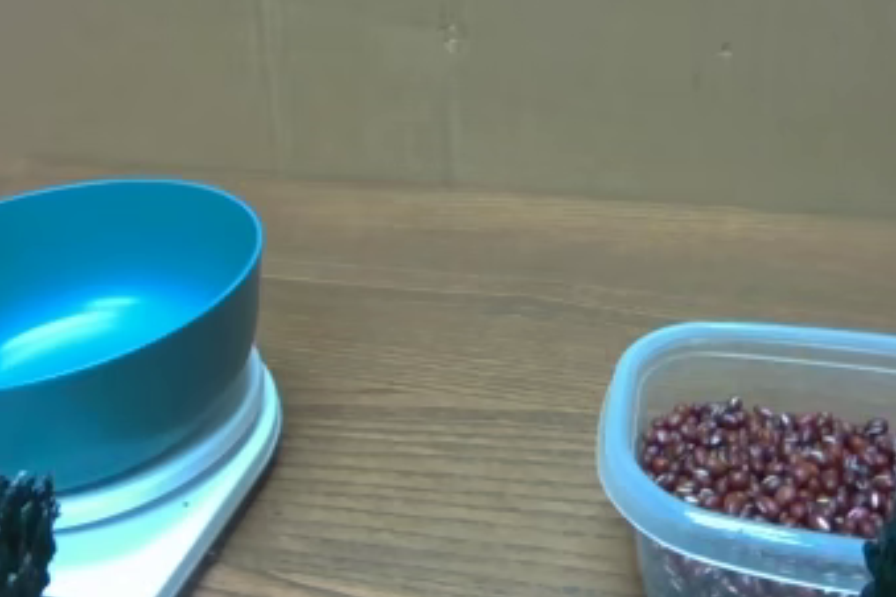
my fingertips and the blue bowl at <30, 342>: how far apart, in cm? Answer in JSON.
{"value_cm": 36.5}
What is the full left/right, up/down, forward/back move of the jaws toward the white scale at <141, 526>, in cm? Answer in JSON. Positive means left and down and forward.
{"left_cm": 12.5, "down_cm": 17.0, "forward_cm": 16.8}
